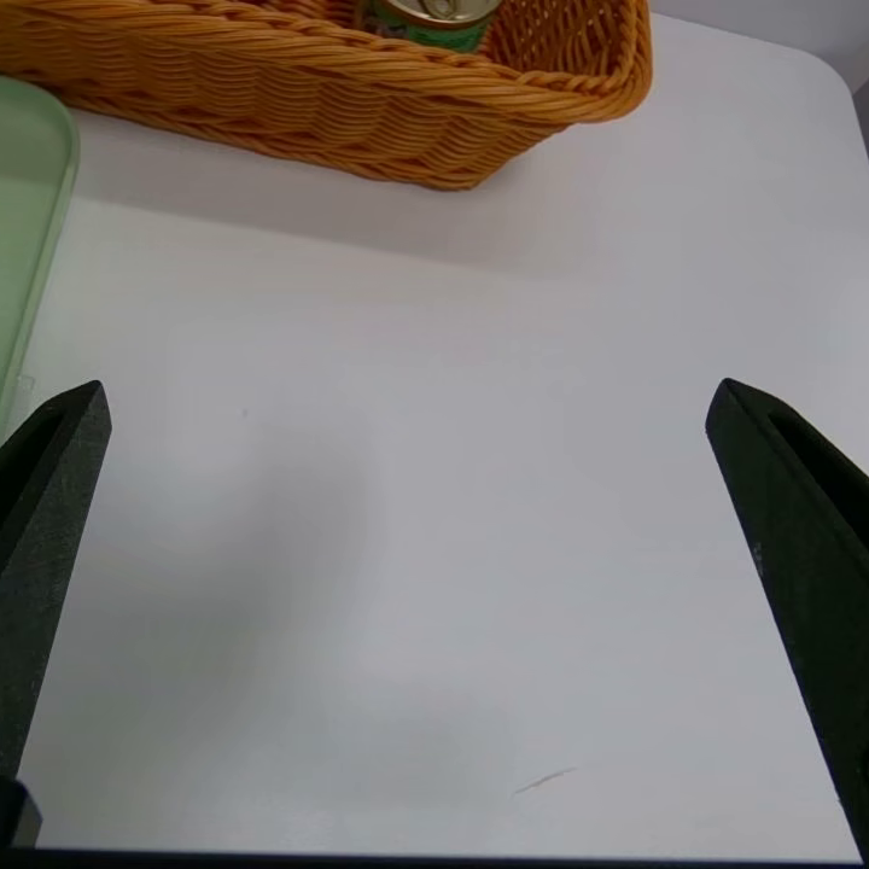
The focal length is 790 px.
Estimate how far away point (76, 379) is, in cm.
28.9
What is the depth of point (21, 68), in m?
0.316
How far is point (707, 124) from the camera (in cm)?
42.2
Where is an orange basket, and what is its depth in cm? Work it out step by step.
Pixel: (254, 74)
Opposite edges: (56, 94), (645, 94)
Size in pixels = 645 - 56 = 589 px
Actual size: about 23.6 cm
Depth = focal length * actual size / size in pixels = 790 * 23.6 / 589 = 31.7 cm
